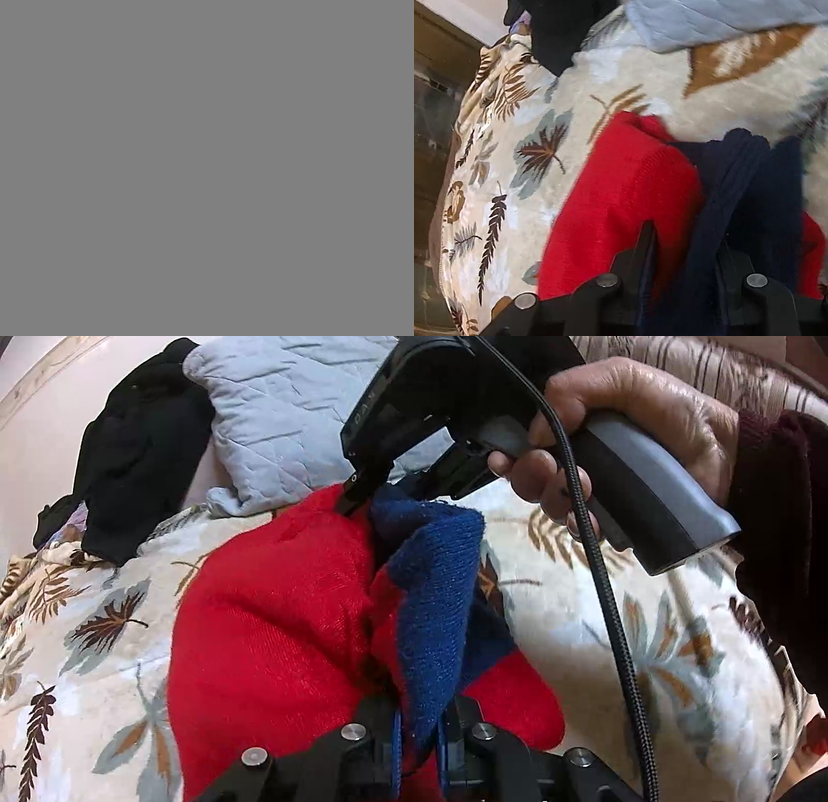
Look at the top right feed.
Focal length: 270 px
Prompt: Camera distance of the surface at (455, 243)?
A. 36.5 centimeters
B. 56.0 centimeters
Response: B

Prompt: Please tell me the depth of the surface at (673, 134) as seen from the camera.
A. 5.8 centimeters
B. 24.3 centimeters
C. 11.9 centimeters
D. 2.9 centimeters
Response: B

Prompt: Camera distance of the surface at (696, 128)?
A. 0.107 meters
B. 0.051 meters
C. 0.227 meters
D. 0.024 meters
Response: C

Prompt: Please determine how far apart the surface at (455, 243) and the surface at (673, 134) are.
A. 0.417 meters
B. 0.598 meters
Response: B

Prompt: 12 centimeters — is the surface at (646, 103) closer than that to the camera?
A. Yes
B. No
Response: B

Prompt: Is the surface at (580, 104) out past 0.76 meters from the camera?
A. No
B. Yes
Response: A

